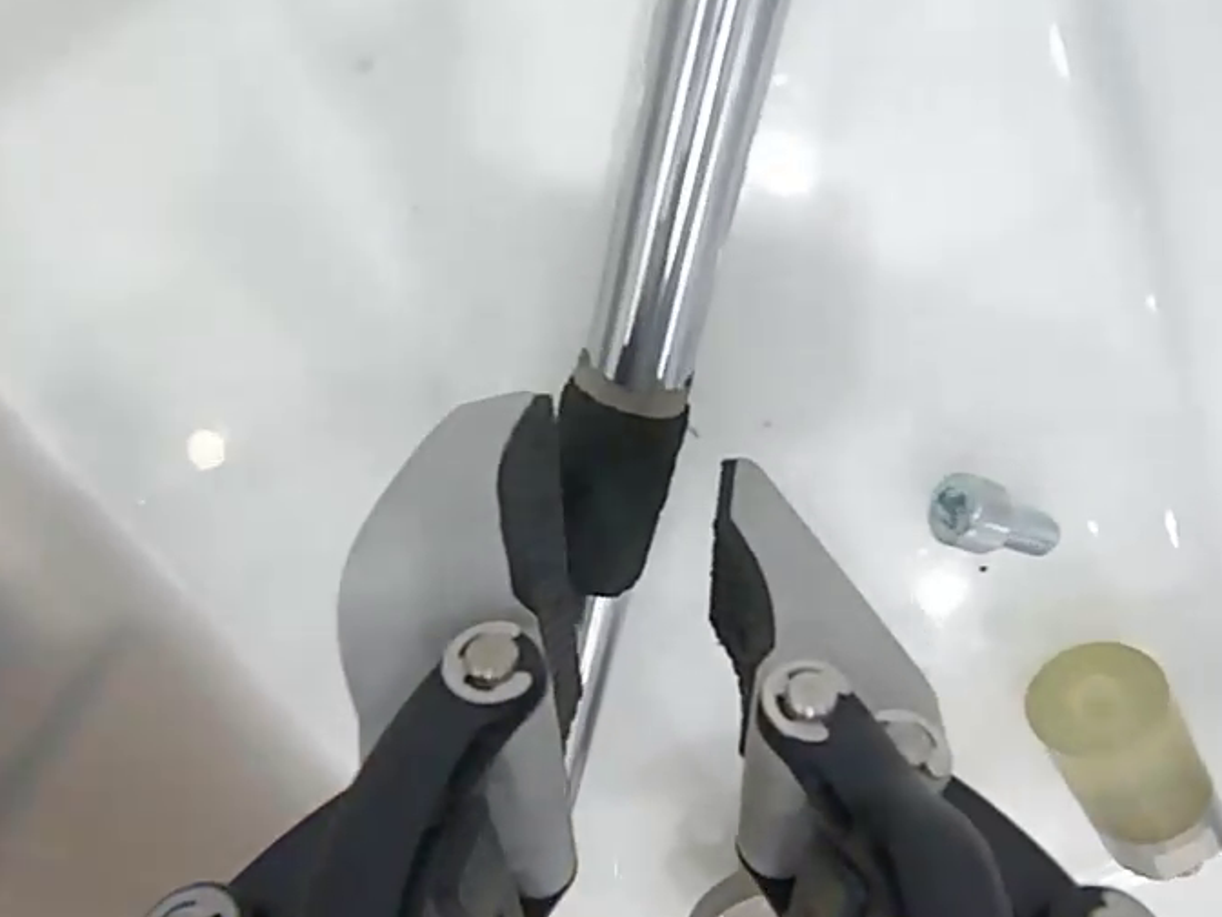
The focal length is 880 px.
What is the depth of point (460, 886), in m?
0.077
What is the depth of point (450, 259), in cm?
12.8
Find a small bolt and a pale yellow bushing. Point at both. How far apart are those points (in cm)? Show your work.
Small bolt: pixel (975, 513), depth ~ 14.3 cm
Pale yellow bushing: pixel (1104, 714), depth ~ 15.7 cm
Gap across the image ~ 4.7 cm
Depth gap = 15.7 - 14.3 = 1.4 cm
Straight-line distance = sqrt(gap across the image**2 + depth gap**2) = sqrt(4.7**2 + 1.4**2) = 4.9 cm
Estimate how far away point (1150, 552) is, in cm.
15.2
